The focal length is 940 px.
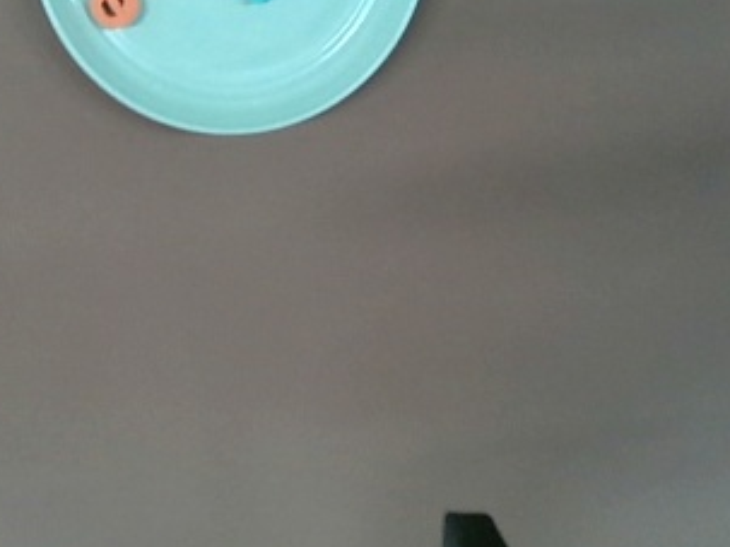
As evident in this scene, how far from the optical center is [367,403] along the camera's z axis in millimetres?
602

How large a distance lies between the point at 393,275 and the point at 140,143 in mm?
169

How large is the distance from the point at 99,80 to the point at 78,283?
0.441ft

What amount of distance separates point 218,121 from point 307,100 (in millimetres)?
49

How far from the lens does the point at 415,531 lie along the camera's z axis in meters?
0.65

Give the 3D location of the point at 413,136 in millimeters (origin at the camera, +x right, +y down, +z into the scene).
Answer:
(26, -78, 527)

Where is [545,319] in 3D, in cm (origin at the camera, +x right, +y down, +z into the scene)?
(10.7, 2.7, 58.9)

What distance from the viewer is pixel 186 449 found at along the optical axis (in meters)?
0.60

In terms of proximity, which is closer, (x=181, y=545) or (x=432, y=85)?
(x=432, y=85)

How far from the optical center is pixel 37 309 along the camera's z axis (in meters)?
0.55

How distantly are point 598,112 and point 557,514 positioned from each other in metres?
0.28

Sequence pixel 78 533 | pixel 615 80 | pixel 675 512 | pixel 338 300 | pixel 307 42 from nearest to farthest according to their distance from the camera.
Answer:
pixel 307 42, pixel 615 80, pixel 338 300, pixel 78 533, pixel 675 512

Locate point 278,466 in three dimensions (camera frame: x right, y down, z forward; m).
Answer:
(-0.058, 0.124, 0.616)

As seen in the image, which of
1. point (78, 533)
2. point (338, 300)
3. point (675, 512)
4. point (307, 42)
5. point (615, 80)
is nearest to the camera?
point (307, 42)

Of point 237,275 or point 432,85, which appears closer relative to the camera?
point 432,85

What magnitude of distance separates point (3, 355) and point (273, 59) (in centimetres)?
24.9

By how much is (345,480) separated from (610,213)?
0.24 m

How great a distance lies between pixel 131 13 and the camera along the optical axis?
0.47m

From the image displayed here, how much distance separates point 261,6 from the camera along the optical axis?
481mm

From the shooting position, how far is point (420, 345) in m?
0.59

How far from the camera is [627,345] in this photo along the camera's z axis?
1.981ft

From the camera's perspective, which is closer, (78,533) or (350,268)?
(350,268)

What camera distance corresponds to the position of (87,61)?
1.519ft
